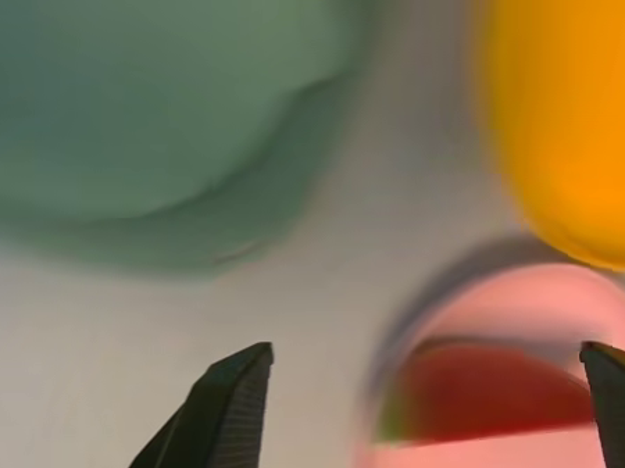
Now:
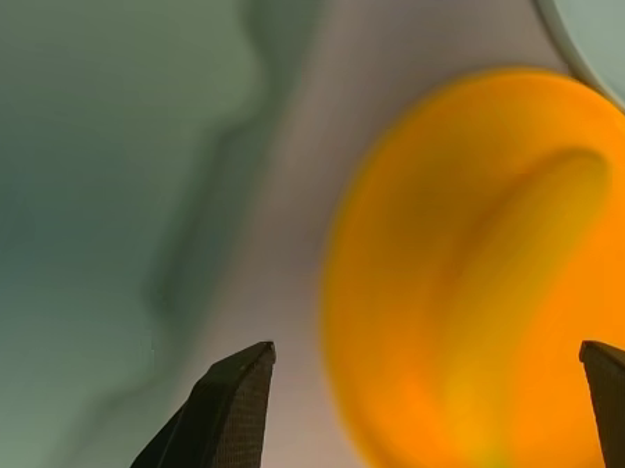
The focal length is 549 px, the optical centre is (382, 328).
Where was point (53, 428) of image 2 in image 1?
[271, 105]
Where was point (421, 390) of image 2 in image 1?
[569, 131]
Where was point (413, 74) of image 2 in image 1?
out of view
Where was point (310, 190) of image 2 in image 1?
out of view
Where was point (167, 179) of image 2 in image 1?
out of view
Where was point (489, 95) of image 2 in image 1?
out of view
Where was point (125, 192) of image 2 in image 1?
out of view
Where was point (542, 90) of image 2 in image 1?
out of view
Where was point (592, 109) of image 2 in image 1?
out of view
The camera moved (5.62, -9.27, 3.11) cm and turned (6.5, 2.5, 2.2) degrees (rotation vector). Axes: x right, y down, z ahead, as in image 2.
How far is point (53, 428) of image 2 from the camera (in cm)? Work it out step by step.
Same point in image 1: (271, 105)
Lens distortion: small
Without the rotation = (271, 105) rotated by (-6.5, -2.5, -2.2) degrees = (243, 178)
Shift in y = 178 - 428 = -250 px
Pixels from centre = 178 - 328 = -150 px
Depth = (focal length * move down - pixels from centre * move ahead) / shift = (549 * (-9.27) - (-150) * 3.11) / (-250) = (-5089.23 - (-466.5)) / (-250) = -4622.73 / (-250) = 18.5 cm
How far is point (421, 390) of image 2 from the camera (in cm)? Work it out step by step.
Same point in image 1: (569, 131)
Lens distortion: small
Without the rotation = (569, 131) rotated by (-6.5, -2.5, -2.2) degrees = (531, 195)
Shift in y = 195 - 390 = -195 px
Pixels from centre = 195 - 328 = -133 px
Depth = (focal length * move down - pixels from centre * move ahead) / shift = (549 * (-9.27) - (-133) * 3.11) / (-195) = (-5089.23 - (-413.63)) / (-195) = -4675.6 / (-195) = 24.0 cm
